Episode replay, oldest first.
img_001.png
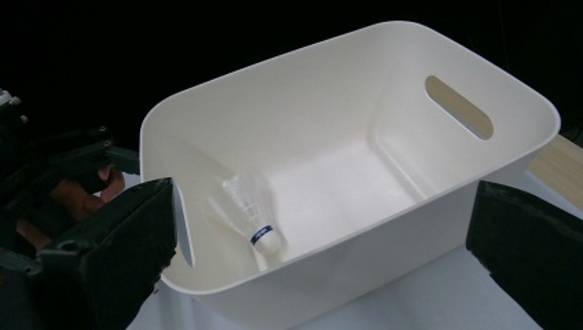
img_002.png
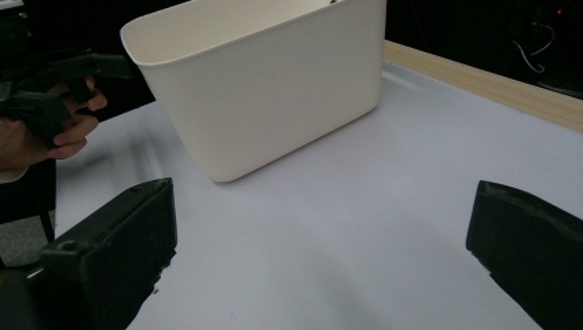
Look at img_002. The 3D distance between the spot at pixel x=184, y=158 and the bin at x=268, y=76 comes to 6.9 inches.
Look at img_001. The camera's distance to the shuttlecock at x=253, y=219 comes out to 12.4 inches.
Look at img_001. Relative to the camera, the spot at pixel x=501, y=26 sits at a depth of 40.2 inches.
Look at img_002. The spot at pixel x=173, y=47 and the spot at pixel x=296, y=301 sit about 13.0 inches from each other.
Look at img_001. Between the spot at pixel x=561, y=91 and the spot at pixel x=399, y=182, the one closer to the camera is the spot at pixel x=399, y=182.
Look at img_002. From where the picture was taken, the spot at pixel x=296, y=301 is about 8.8 inches away.
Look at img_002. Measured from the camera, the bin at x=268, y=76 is 10.7 inches away.
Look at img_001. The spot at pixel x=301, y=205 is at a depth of 13.3 inches.
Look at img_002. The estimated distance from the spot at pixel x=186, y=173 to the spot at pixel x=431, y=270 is 10.9 inches.
